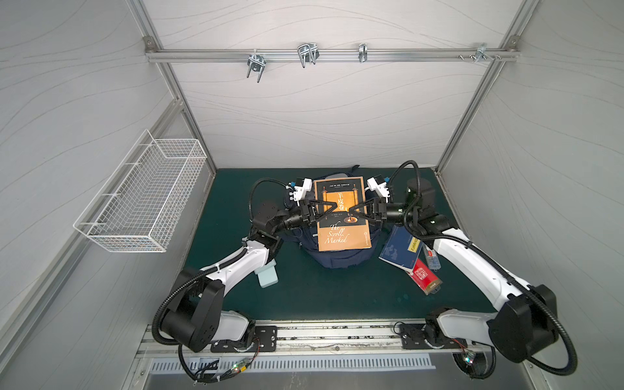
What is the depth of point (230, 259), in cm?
51.0
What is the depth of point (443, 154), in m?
1.206
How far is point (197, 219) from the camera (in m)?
1.104
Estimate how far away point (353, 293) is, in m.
0.845
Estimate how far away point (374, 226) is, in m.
0.704
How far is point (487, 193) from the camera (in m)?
0.823
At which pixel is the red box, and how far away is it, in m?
(426, 279), 0.880 m
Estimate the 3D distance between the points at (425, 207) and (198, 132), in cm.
98.4
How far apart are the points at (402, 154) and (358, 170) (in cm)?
23.6
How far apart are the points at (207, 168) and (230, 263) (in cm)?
85.6
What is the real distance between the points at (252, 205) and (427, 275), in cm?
69.3
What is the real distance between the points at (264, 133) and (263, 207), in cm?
59.0
